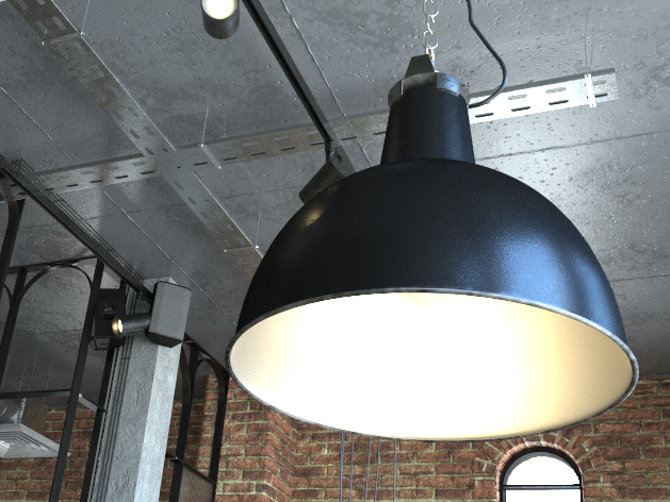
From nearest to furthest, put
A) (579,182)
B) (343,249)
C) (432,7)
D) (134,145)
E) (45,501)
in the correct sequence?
(343,249) < (432,7) < (134,145) < (579,182) < (45,501)

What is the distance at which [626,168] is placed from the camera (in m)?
3.35

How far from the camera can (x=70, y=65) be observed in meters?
2.78

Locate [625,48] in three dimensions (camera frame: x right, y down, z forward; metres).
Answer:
(0.83, -0.58, 2.83)

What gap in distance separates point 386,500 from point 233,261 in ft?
5.70

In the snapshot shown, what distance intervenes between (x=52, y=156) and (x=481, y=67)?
160cm

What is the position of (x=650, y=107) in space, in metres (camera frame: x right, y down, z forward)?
(0.97, -0.44, 3.06)

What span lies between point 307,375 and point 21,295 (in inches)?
121

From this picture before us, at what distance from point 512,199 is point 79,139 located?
250 cm

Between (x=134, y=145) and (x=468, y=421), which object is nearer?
(x=468, y=421)

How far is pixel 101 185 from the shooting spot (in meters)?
3.36

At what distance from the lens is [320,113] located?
9.52ft

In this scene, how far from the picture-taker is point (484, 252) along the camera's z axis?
3.53 feet

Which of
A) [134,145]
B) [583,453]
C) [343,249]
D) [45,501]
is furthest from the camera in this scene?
[45,501]

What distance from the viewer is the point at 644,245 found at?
3.80m

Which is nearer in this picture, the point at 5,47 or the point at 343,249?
the point at 343,249

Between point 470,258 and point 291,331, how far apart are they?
0.45m

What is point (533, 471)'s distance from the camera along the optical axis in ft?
16.3

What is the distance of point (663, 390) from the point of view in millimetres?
4847

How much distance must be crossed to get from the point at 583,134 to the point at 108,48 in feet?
5.13

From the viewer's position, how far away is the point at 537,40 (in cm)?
282

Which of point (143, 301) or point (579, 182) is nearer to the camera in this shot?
point (579, 182)

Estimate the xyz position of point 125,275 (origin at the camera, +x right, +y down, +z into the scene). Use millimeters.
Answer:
(-891, 106, 3919)
